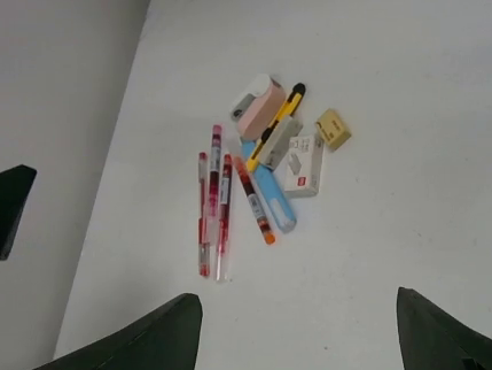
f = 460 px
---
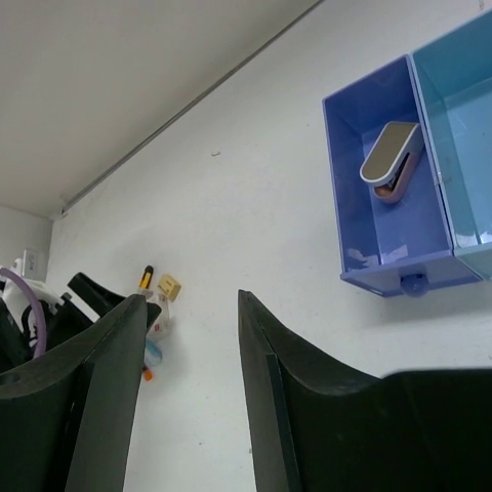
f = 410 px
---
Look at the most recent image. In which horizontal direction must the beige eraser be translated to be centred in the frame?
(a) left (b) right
(b)

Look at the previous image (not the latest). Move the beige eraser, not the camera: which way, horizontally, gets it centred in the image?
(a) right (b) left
(b)

